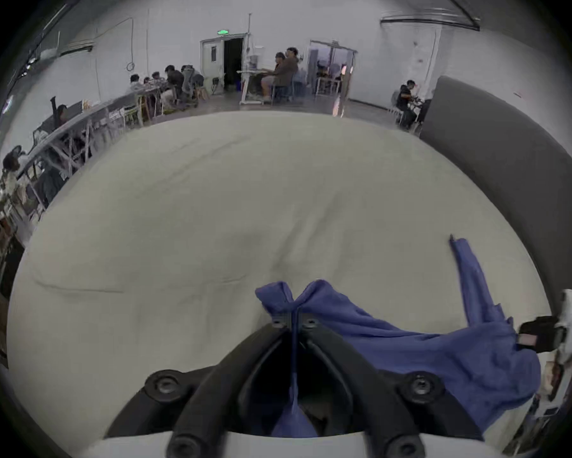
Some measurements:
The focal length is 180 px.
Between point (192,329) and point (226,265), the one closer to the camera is point (192,329).
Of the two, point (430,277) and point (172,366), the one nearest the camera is point (172,366).
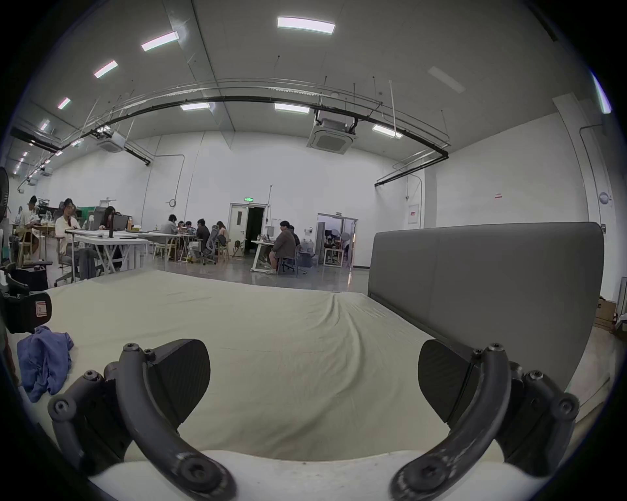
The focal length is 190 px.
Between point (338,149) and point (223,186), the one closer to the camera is point (338,149).
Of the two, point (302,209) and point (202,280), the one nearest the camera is point (202,280).
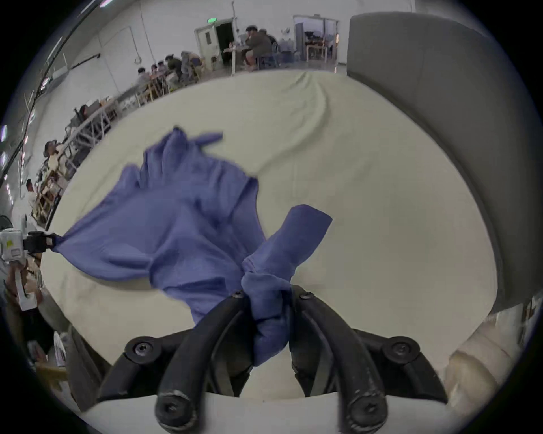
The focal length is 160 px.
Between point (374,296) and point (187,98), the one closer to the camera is point (374,296).
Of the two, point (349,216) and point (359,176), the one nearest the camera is point (349,216).
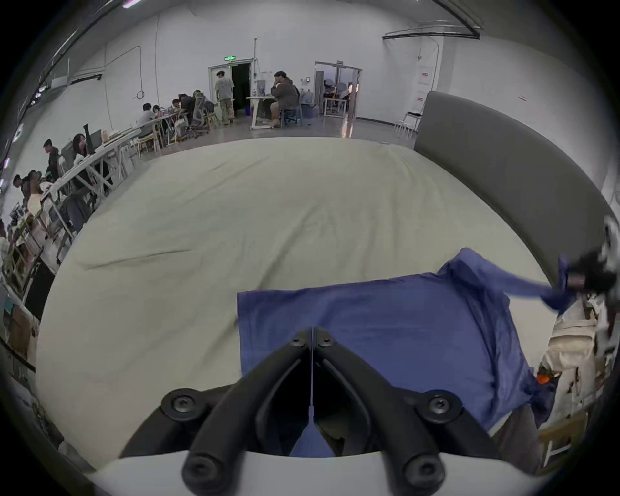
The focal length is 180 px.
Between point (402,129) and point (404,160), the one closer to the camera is point (404,160).
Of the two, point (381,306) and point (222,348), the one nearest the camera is point (222,348).
